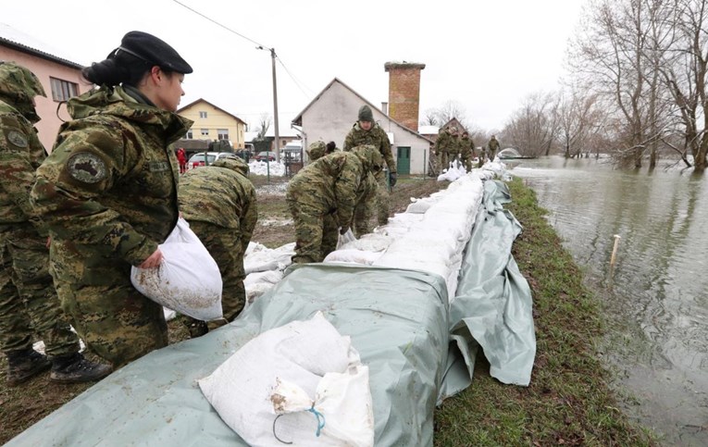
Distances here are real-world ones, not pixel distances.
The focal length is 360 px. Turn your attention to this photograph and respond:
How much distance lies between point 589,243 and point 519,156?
4559 cm

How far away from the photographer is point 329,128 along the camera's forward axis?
16359 mm

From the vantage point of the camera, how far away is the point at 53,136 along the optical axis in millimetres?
13578

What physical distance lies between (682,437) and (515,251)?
111 inches

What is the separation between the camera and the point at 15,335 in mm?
2055

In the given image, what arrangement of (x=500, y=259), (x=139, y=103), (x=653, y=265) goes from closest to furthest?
(x=139, y=103) → (x=500, y=259) → (x=653, y=265)

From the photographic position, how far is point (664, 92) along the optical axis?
40.0 ft

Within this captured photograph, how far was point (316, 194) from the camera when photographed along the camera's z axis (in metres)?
3.32

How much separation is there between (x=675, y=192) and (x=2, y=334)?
44.4ft

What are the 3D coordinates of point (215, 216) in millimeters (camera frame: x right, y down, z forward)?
(-793, -42, 2076)

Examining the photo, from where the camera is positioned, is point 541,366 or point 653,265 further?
point 653,265

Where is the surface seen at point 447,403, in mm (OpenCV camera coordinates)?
(484, 930, 1883)

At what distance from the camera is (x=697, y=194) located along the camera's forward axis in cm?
942

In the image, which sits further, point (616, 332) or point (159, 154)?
point (616, 332)

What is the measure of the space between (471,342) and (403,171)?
14904 millimetres

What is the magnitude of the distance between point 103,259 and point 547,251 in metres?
4.66

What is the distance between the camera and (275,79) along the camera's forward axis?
561 inches

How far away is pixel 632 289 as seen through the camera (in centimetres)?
356

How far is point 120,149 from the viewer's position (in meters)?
1.21

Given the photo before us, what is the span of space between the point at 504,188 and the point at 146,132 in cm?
850

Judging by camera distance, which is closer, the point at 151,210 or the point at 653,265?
the point at 151,210

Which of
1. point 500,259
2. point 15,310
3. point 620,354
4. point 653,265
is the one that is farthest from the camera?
point 653,265

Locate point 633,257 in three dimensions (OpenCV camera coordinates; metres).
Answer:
(3.46, 0.42, 4.50)
